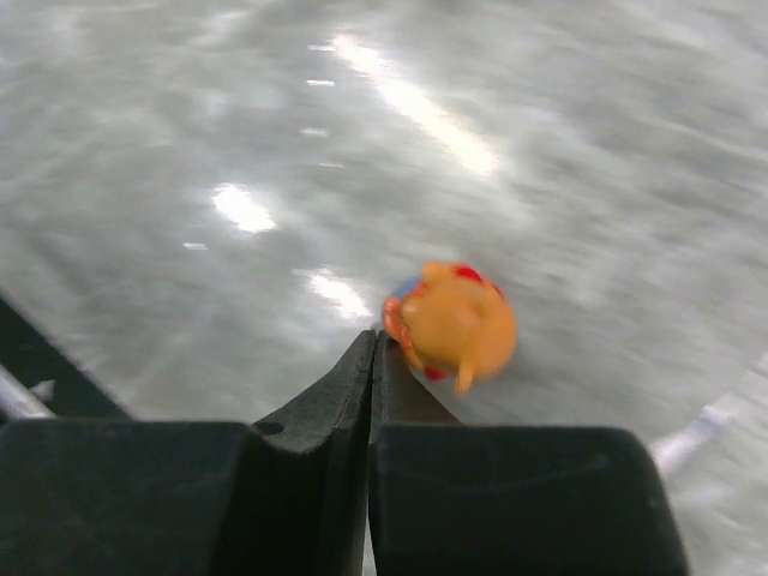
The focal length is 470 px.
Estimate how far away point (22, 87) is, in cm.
16.0
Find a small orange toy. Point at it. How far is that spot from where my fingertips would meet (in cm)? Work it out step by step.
Where the fingertips would meet: pixel (376, 344), depth: about 14.9 cm
Small orange toy: pixel (449, 318), depth: about 12.5 cm
Ahead = object depth - fingertip depth = 12.5 - 14.9 = -2.4 cm
Right of the fingertips: about 2.0 cm
Down from the fingertips: about -1.0 cm
Distance = sqrt(ahead^2 + right^2 + down^2) = sqrt((-2.4)^2 + 2.0^2 + (-1.0)^2) = 3.3 cm
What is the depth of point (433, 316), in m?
0.13
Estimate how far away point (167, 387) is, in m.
0.16
